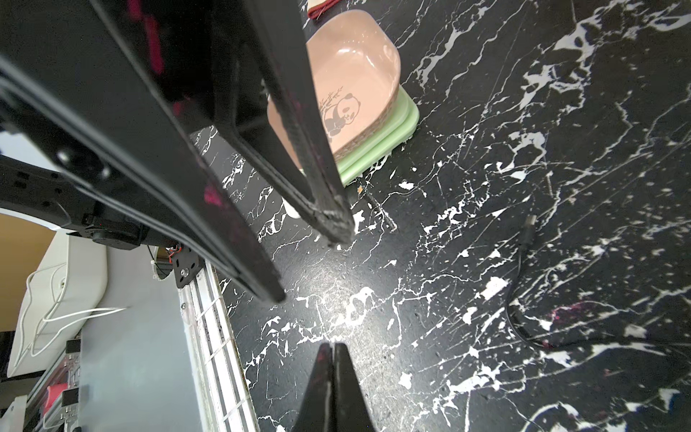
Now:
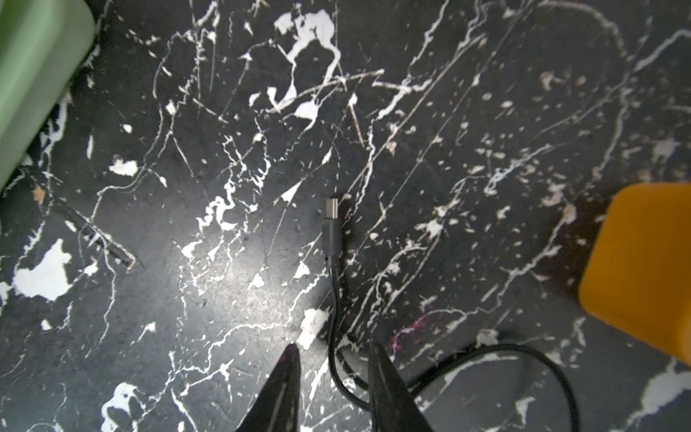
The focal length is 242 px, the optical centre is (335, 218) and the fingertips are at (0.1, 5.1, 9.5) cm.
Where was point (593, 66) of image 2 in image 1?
out of view
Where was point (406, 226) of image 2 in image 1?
[575, 244]
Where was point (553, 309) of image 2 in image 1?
out of view
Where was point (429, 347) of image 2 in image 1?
[582, 324]
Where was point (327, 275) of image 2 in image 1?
[512, 260]
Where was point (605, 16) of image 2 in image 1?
out of view
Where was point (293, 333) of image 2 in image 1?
[480, 288]
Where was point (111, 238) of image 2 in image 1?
[387, 215]
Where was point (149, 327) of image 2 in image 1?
[392, 262]
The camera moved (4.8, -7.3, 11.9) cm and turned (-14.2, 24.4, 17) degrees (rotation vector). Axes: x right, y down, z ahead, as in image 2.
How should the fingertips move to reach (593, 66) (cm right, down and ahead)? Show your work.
In image 1: out of view, so can't triangulate
Depth ≈ 8.7 cm
Right of the camera ≈ 9.3 cm
Down from the camera ≈ -5.2 cm
From the fingertips = (right, down, depth) − fingertips = (9.3, -5.2, 8.7) − (0.1, 5.1, 9.5) = (9.2, -10.3, -0.8) cm
Would closing now pinch that exact spot? no
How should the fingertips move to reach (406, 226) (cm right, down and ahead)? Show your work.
In image 1: (575, 244)
Lens distortion: small
Without the rotation = (575, 244) rotated by (14.2, -24.4, -17) degrees = (420, 142)
Shift in y = 142 − 226 = -84 px
Pixels from centre = 142 − 218 = -76 px
Depth = (focal length × move down − pixels from centre × move ahead) / shift = (242 × (-7.3) − (-76) × 11.9) / (-84) = (-1766.6 − (-904.4)) / (-84) = -862.2 / (-84) = 10.3 cm
Right of the camera = (x − centre x) × depth / focal length = (406 − 335) × 10.3 / 242 = 3.0 cm
Down from the camera = (y − centre y) × depth / focal length = (226 − 218) × 10.3 / 242 = 0.3 cm
From the fingertips = (right, down, depth) − fingertips = (3.0, 0.3, 10.3) − (0.1, 5.1, 9.5) = (2.9, -4.8, 0.8) cm
Would closing now pinch that exact spot? no
